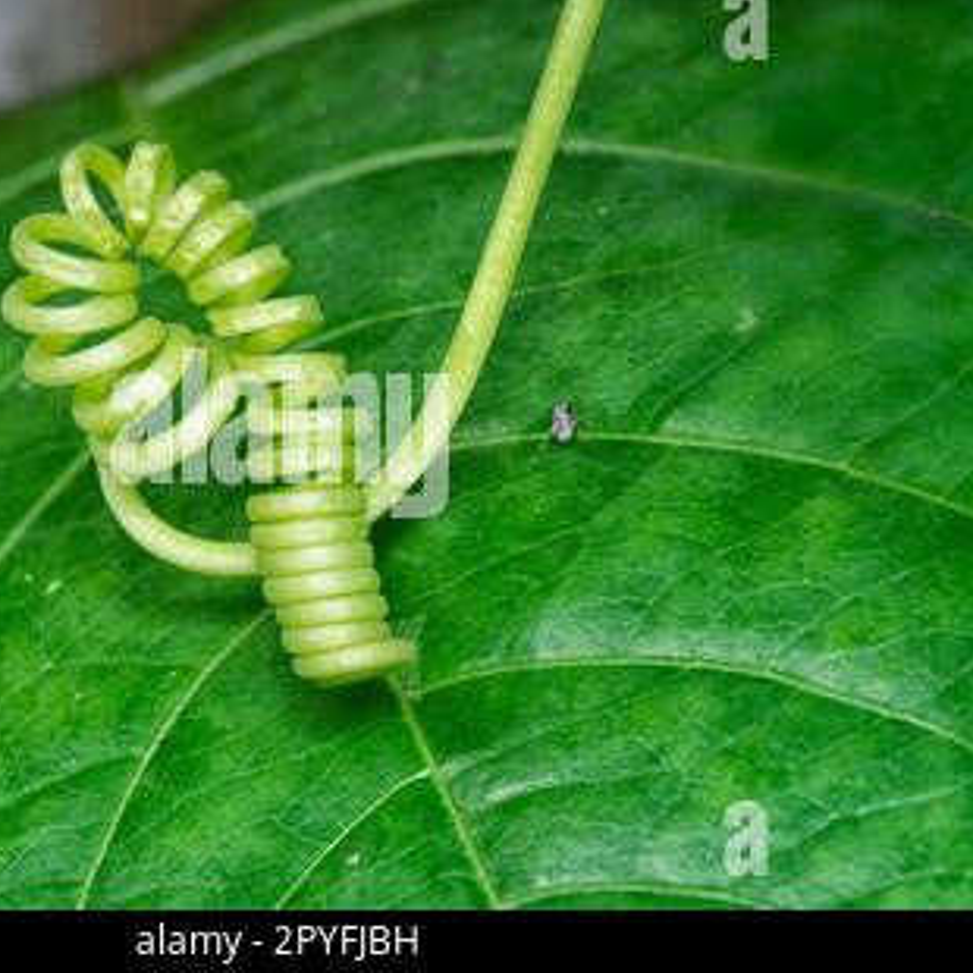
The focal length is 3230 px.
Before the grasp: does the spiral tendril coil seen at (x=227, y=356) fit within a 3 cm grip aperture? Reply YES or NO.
YES
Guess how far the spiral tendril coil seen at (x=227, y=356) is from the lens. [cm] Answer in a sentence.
Measured from the camera, the spiral tendril coil seen at (x=227, y=356) is 16 cm away.
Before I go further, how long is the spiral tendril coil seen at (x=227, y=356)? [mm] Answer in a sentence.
The longest measurement of the spiral tendril coil seen at (x=227, y=356) is around 30 mm.
